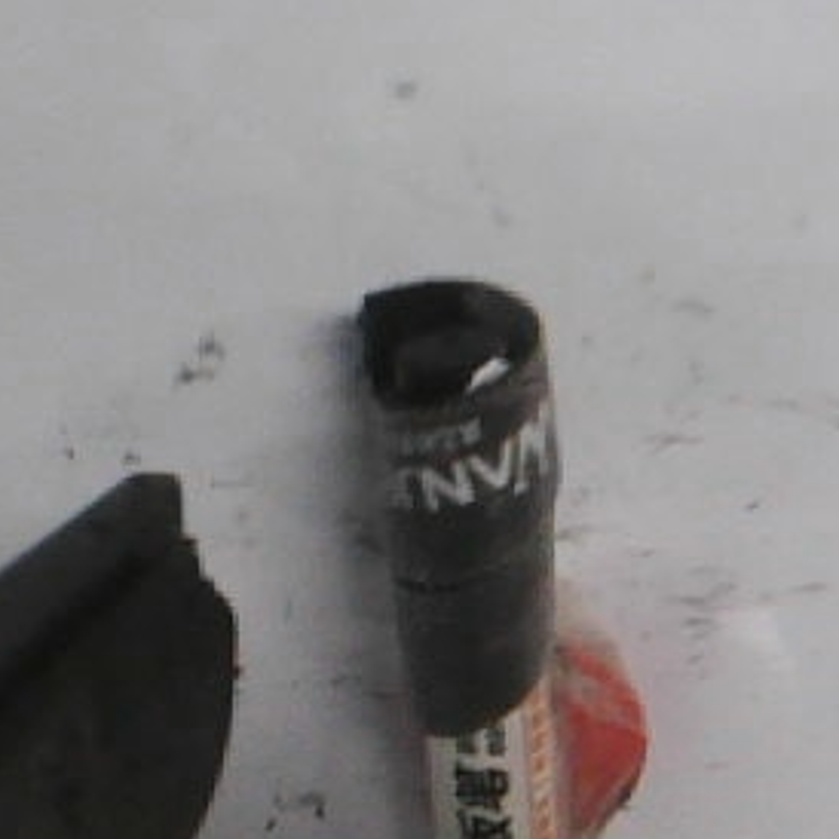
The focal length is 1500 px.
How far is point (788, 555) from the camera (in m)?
0.198
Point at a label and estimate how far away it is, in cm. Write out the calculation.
Location: (494, 773)
Opposite edges: (436, 827), (561, 817)
Apparent size = sqrt((561 - 436)**2 + (827 - 817)**2) = 125 px
Real size ~ 1.6 cm
Distance from the camera = focal length * real size / apparent size = 1500 * 1.6 / 125 = 19.2 cm
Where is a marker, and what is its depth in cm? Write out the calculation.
Location: (454, 350)
Opposite edges: (407, 675), (550, 657)
Apparent size = sqrt((550 - 407)**2 + (675 - 657)**2) = 144 px
Real size ~ 1.6 cm
Distance from the camera = focal length * real size / apparent size = 1500 * 1.6 / 144 = 16.7 cm
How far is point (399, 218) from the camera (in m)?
0.175
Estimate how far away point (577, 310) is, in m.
0.182
